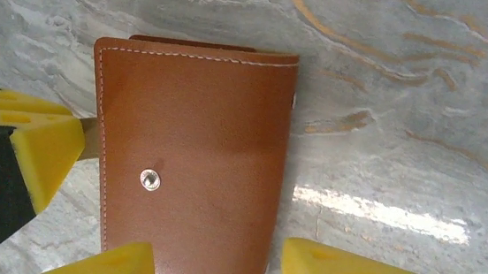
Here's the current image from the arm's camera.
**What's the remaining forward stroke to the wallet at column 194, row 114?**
4 cm

